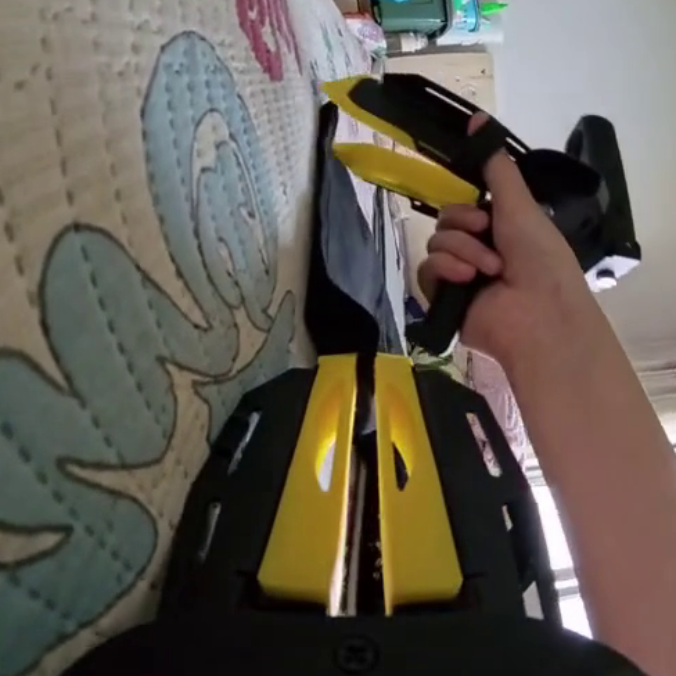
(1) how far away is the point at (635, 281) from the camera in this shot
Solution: The point at (635, 281) sits about 2.905 metres away.
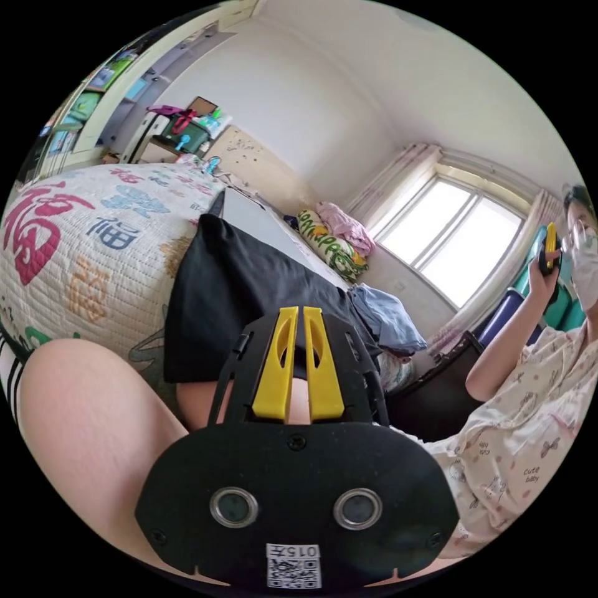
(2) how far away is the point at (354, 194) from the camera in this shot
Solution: The point at (354, 194) sits about 3.133 metres away.
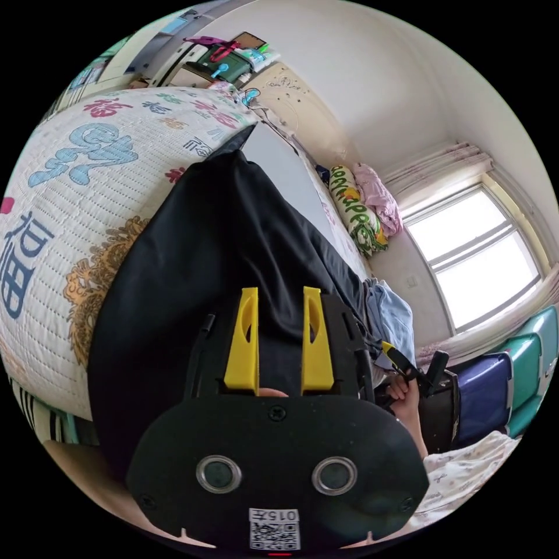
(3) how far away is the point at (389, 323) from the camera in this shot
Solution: The point at (389, 323) sits about 0.783 metres away.
